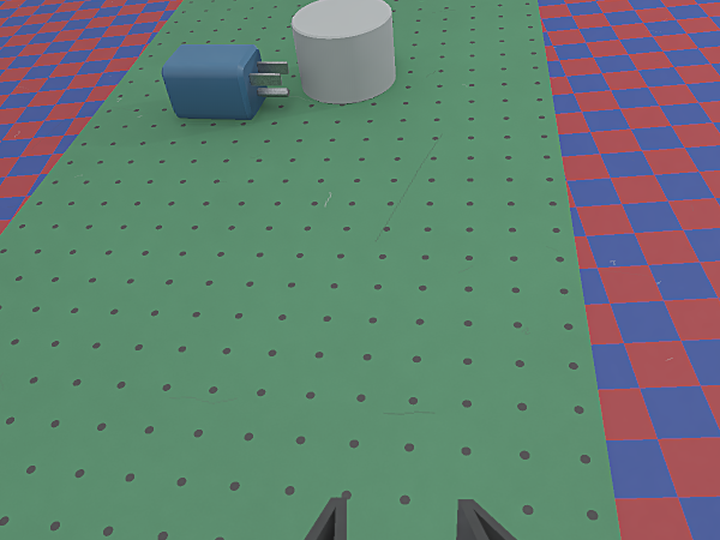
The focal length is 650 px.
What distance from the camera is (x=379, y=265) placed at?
10.44 inches

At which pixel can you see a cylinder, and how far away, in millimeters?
[345, 48], 338 millimeters

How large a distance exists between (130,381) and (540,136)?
0.715 ft

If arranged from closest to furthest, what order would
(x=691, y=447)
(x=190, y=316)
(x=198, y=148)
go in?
1. (x=691, y=447)
2. (x=190, y=316)
3. (x=198, y=148)

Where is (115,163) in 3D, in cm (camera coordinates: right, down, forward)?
(-12.8, -5.6, 34.1)

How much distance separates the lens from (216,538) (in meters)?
0.188

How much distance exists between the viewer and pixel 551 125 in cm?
32.6

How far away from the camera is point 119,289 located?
0.270 meters

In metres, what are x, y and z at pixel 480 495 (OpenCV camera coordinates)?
(0.035, 0.066, 0.191)

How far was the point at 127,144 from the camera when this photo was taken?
0.353 meters

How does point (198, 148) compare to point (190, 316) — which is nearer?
point (190, 316)

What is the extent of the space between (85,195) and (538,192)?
217 mm

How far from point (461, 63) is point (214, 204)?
17.3 cm

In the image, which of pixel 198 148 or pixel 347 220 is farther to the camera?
pixel 198 148

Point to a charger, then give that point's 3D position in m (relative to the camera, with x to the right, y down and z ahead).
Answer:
(221, 81), at (-0.072, -0.098, 0.340)

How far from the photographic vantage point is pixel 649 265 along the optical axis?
25.1cm

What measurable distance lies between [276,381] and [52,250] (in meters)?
0.137

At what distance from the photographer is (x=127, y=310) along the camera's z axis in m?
0.261

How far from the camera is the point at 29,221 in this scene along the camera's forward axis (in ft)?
1.021
